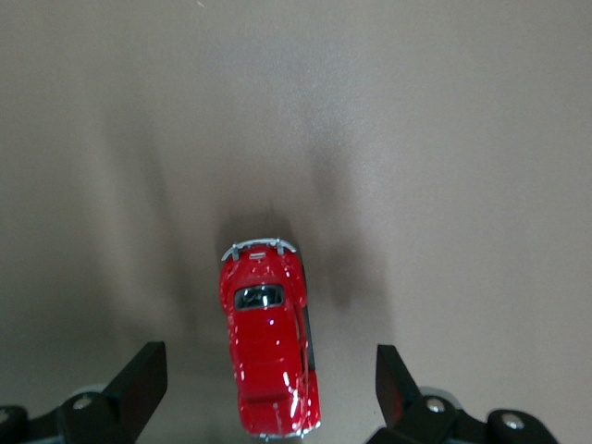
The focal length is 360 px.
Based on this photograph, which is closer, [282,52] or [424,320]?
[282,52]

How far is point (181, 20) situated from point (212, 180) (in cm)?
8.4

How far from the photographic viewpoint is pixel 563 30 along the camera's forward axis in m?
0.188

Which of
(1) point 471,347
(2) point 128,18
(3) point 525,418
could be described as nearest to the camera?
(3) point 525,418

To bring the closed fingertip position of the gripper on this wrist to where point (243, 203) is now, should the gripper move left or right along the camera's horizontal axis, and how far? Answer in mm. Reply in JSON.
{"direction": "left", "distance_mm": 19}

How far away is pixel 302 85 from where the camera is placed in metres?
0.190

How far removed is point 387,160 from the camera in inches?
7.71

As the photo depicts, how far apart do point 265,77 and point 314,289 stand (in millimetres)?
119

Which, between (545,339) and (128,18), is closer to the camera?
(128,18)

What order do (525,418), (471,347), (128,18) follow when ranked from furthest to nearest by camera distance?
(471,347) → (128,18) → (525,418)

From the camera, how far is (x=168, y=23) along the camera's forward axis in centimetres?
18.4

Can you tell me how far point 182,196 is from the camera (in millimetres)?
197

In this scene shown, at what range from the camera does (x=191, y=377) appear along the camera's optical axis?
8.36 inches

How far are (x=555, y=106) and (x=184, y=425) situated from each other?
0.927 feet

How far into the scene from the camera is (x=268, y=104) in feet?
0.625

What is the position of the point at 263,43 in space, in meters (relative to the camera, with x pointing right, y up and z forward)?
(-0.018, 0.094, 0.186)

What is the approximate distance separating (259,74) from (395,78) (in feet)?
0.237

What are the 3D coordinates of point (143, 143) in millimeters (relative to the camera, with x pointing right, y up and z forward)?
(-83, 43, 193)

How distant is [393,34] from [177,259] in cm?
16.9

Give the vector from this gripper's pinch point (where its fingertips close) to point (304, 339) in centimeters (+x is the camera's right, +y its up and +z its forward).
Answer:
(1.4, 0.1, 1.7)

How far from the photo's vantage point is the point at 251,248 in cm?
18.6

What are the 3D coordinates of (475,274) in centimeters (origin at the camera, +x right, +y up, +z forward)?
(10.3, -2.9, 20.6)

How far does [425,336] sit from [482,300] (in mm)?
39

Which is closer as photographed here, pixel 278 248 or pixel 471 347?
pixel 278 248

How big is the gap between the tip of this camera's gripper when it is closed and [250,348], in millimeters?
12

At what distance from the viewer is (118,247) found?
0.201m

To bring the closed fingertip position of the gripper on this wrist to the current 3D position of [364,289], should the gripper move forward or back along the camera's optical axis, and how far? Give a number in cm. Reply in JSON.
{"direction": "forward", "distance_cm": 4.2}
